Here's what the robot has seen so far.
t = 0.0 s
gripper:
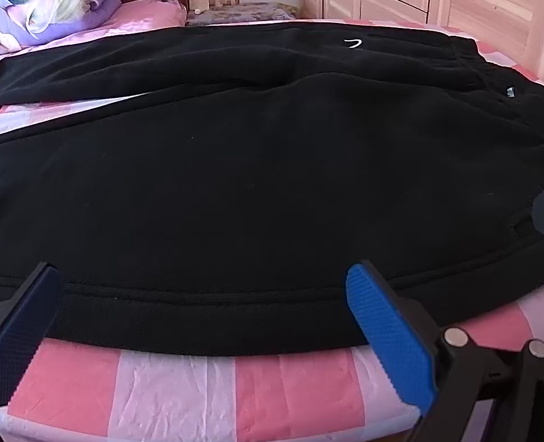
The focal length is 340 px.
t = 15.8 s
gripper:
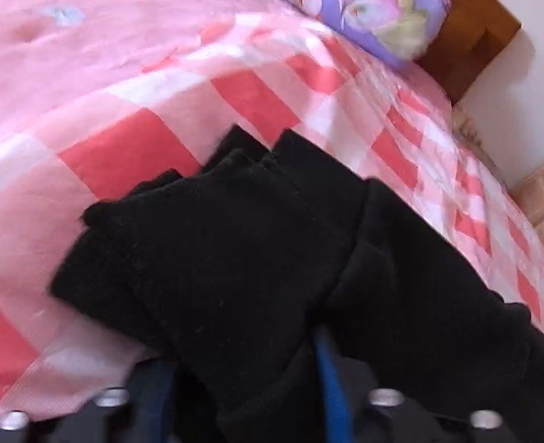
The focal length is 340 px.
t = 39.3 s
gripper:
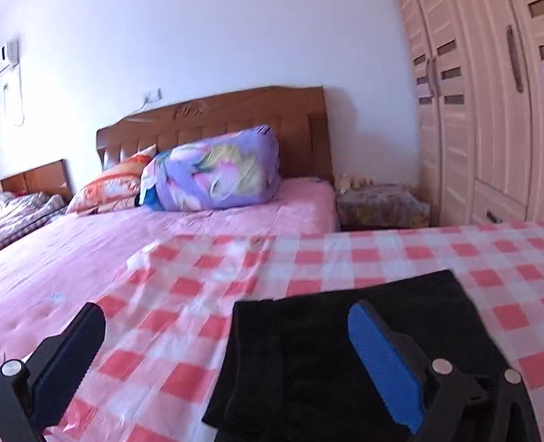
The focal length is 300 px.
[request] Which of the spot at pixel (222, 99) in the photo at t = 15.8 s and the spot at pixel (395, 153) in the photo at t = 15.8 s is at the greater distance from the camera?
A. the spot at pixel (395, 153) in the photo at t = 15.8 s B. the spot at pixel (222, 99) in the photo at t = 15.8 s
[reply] A
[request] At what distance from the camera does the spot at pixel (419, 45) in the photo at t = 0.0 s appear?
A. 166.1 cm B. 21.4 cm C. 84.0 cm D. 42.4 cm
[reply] D
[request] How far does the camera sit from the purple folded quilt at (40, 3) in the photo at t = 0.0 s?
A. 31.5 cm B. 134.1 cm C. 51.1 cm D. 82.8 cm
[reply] D
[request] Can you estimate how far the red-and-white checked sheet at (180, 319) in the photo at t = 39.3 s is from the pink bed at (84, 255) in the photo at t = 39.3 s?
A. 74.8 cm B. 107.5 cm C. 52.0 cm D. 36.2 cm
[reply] A
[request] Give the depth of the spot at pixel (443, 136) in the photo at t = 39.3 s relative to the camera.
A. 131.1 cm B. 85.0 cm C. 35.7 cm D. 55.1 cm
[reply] A
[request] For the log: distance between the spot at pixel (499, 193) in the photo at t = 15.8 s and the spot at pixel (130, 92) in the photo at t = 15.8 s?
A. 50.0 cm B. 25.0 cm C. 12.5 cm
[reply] A
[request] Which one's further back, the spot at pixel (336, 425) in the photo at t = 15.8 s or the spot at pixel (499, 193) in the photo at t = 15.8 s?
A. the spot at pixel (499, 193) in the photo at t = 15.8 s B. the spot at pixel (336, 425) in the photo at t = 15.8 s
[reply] A
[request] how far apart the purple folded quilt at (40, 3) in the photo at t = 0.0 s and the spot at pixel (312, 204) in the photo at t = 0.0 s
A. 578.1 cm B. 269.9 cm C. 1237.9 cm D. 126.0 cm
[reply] D
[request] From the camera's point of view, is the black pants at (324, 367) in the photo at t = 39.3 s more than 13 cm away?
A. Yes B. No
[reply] A
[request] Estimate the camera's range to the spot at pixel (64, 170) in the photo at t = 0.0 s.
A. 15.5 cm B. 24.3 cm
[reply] B
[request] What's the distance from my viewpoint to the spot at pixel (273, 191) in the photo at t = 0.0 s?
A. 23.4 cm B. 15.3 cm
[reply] A
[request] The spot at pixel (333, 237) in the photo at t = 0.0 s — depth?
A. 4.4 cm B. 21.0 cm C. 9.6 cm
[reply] B
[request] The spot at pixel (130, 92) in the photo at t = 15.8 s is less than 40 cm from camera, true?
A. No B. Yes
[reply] B
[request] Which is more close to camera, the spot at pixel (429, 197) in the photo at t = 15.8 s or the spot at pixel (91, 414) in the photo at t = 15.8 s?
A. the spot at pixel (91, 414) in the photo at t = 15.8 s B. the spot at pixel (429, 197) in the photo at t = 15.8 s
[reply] A
